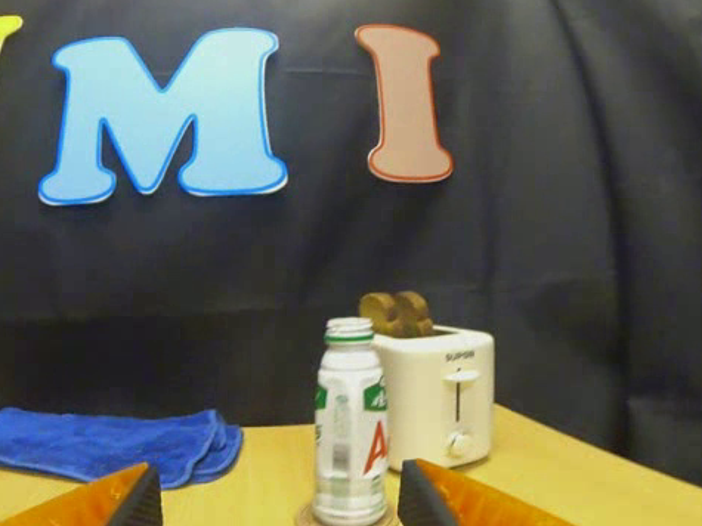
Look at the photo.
What's the straight distance from the round brown coaster @ (346, 525) over to the spot at (283, 53)?
(A) 0.717 metres
(B) 1.375 metres

(A) 0.717 metres

Camera distance of the round brown coaster @ (346, 525)?
(A) 0.322 metres
(B) 0.208 metres

(A) 0.322 metres

What's the distance to the spot at (215, 89) from the camera position?
(A) 2.502 metres
(B) 0.628 metres
(C) 4.994 metres
(D) 1.253 metres

(B) 0.628 metres

Give me the depth of the spot at (358, 50).
(A) 0.719 metres
(B) 0.464 metres
(C) 0.299 metres

(A) 0.719 metres

which is deeper the spot at (393, 173) or the spot at (127, 173)
(A) the spot at (127, 173)
(B) the spot at (393, 173)

(B) the spot at (393, 173)

